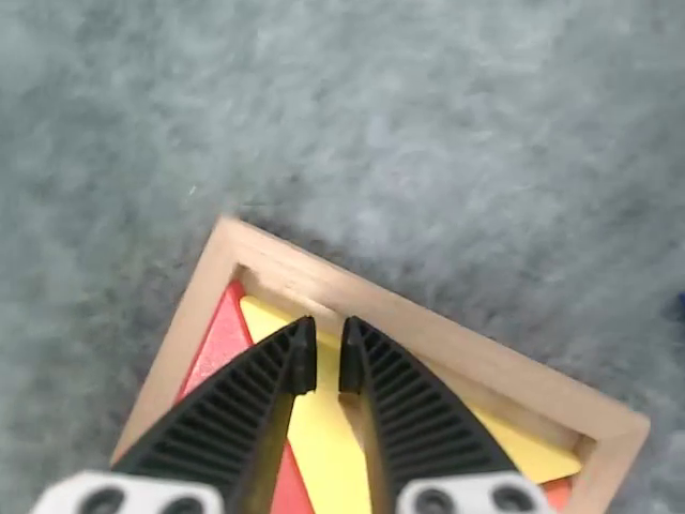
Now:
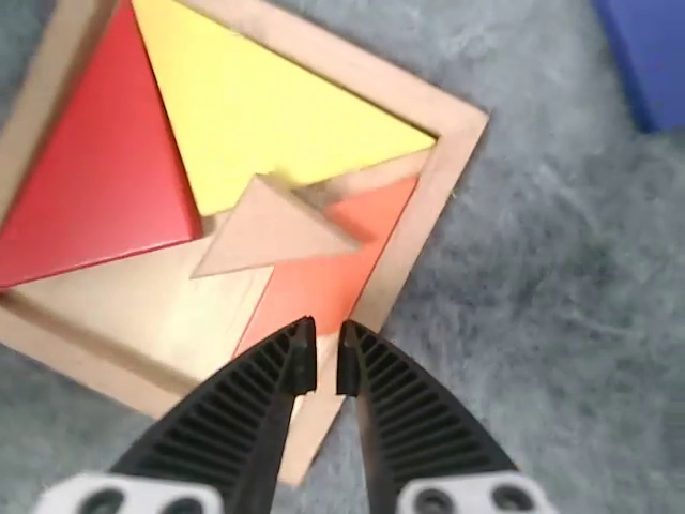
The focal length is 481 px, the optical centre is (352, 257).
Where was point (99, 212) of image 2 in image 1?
out of view
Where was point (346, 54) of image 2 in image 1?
hidden
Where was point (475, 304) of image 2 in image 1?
out of view
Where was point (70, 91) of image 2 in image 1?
hidden
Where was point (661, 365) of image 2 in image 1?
out of view
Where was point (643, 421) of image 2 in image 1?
out of view
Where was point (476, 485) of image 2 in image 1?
on the gripper
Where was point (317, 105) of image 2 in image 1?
hidden
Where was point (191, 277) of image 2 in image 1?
out of view
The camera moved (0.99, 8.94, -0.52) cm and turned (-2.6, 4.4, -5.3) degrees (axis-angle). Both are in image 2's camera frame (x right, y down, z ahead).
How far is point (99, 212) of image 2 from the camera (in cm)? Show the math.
Match in image 1: out of view, so can't triangulate
Estimated depth ≈ 14.1 cm
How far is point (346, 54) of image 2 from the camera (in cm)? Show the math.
Match in image 1: hidden, so can't triangulate
Estimated depth ≈ 13.3 cm
